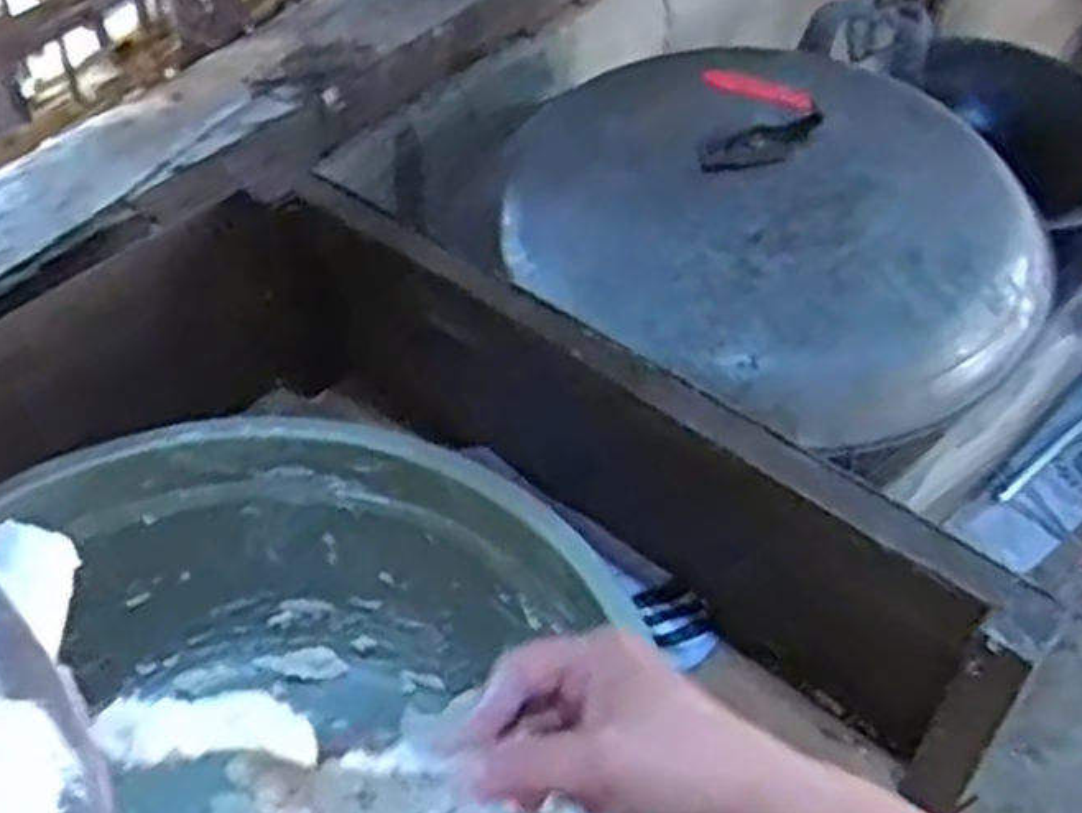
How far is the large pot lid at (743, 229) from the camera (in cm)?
91.9
